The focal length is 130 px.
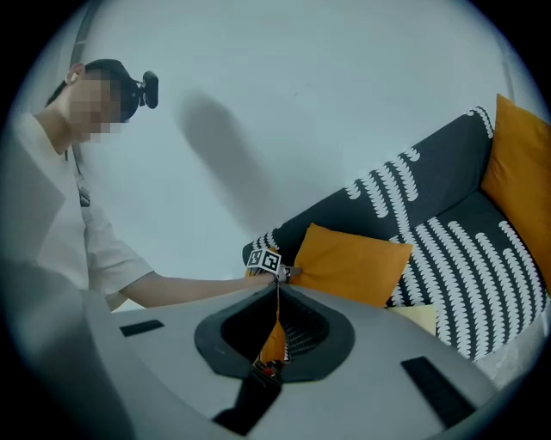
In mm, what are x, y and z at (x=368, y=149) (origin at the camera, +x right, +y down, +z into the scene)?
(319, -257, 368)

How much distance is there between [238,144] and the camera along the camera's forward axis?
433 millimetres

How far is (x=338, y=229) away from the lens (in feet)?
1.72

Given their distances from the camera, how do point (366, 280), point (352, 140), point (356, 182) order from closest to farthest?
point (366, 280) → point (352, 140) → point (356, 182)

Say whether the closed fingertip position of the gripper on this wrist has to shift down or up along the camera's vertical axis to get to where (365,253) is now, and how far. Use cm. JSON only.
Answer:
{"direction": "down", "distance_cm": 4.6}

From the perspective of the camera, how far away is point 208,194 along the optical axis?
0.62 metres

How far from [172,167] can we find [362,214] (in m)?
0.90

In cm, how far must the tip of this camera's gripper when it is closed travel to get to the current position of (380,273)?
37.4

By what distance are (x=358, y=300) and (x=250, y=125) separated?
65.7cm

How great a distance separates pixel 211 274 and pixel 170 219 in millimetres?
824

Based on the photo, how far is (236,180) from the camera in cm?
54.3

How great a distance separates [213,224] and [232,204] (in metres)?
0.25

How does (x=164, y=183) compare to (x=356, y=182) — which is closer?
(x=356, y=182)

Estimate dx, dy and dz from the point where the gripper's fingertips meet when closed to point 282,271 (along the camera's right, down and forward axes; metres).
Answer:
(0.024, 0.109, 0.302)

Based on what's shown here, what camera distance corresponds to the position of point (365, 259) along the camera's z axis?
1.135 feet

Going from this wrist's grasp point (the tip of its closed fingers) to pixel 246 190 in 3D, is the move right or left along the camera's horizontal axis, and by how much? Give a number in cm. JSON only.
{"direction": "left", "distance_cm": 13.3}

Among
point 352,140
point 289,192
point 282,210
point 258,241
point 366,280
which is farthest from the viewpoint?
point 258,241

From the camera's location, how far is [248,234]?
78.6cm

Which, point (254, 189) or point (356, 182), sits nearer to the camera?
point (356, 182)

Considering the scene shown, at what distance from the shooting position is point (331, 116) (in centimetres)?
32.7

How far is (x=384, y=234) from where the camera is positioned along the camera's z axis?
0.46 meters

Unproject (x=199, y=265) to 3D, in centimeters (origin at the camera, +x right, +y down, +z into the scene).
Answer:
(-86.3, 49.0, 126.6)

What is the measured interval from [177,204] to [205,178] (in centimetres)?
34.5

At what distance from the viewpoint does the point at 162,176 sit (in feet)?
1.86

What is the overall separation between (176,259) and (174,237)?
0.934 ft

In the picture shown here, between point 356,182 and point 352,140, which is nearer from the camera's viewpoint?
point 352,140

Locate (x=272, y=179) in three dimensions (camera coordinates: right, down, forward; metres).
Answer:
(-0.021, -0.175, 0.517)
